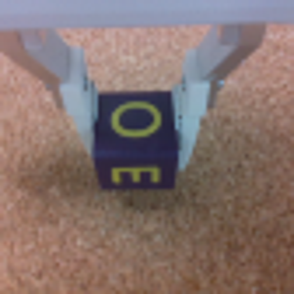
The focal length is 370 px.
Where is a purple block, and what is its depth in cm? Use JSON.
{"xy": [134, 141], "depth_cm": 16.3}
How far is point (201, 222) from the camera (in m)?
0.19
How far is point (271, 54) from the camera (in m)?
0.25
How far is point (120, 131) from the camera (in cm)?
16.6
